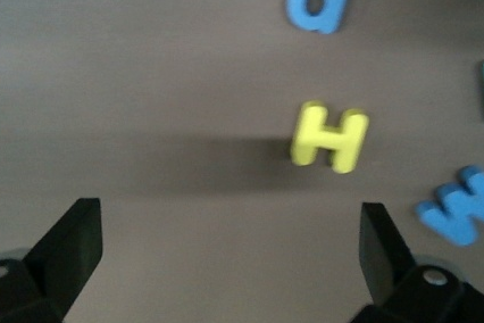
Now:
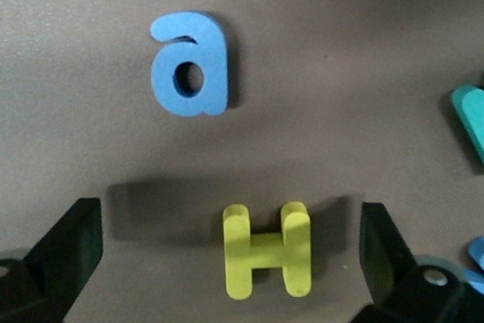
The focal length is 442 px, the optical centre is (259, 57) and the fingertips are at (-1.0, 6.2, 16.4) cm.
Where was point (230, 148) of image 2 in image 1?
[325, 60]
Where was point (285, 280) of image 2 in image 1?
[336, 159]
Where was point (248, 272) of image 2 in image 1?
[311, 148]
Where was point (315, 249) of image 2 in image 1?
[365, 145]
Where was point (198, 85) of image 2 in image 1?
[318, 10]
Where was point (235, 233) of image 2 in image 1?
[311, 119]
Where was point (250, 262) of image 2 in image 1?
[315, 141]
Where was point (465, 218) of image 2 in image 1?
[467, 150]
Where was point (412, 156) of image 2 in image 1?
[445, 99]
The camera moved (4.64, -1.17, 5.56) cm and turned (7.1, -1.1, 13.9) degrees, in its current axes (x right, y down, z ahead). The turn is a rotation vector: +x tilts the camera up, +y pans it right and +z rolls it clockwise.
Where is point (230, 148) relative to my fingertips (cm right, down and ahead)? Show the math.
Match in image 1: (325, 60)
Lens distortion: small
With the camera's turn undone = (325, 60) rotated by (-7.1, 1.1, -13.9) degrees = (340, 97)
Shift in x = 340 - 230 = 110 px
Pixels from centre = 340 - 259 = 81 px
Depth = (focal length · move right - pixels from centre · move ahead) / shift = (442 · 4.64 - 81 · 5.56) / 110 = (2050.88 - 450.36) / 110 = 1600.52 / 110 = 14.6 cm
Right of the camera = (x - centre x) · depth / focal length = (230 - 259) · 14.6 / 442 = -1.0 cm
Down from the camera = (y - centre y) · depth / focal length = (148 - 57) · 14.6 / 442 = 3.0 cm
Offset = (right, down, depth) - fingertips = (-1.0, 3.0, 14.6) - (-1.0, 6.2, 16.4) = (0.0, -3.2, -1.8) cm
Between the fingers? no
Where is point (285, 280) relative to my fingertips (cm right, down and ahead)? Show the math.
Match in image 1: (336, 159)
Lens distortion: small
With the camera's turn undone = (336, 159) rotated by (-7.1, 1.1, -13.9) degrees = (377, 195)
Shift in x = 377 - 285 = 92 px
Pixels from centre = 377 - 259 = 118 px
Depth = (focal length · move right - pixels from centre · move ahead) / shift = (442 · 4.64 - 118 · 5.56) / 92 = (2050.88 - 656.08) / 92 = 1394.8 / 92 = 15.2 cm
Right of the camera = (x - centre x) · depth / focal length = (285 - 259) · 15.2 / 442 = 0.9 cm
Down from the camera = (y - centre y) · depth / focal length = (280 - 57) · 15.2 / 442 = 7.7 cm
Offset = (right, down, depth) - fingertips = (0.9, 7.7, 15.2) - (-1.0, 6.2, 16.4) = (1.9, 1.5, -1.2) cm
Between the fingers? maybe
